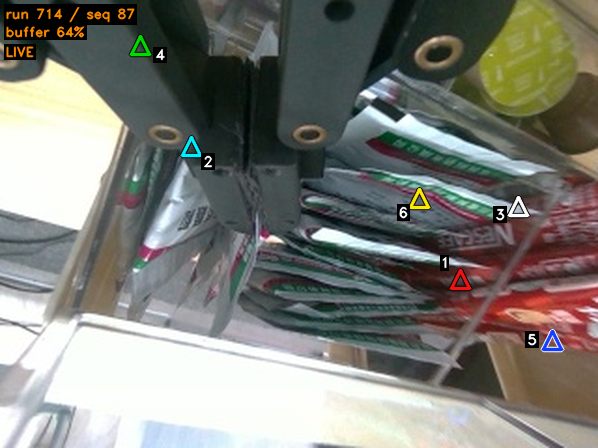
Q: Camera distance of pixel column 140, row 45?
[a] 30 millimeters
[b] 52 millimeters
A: b
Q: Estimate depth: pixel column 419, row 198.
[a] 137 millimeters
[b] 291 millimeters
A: a
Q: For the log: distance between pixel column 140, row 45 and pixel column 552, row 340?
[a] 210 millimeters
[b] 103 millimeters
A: a
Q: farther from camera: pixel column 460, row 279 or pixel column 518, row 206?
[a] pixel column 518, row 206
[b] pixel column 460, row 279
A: b
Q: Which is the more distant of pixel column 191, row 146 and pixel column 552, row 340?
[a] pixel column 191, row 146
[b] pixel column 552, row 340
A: b
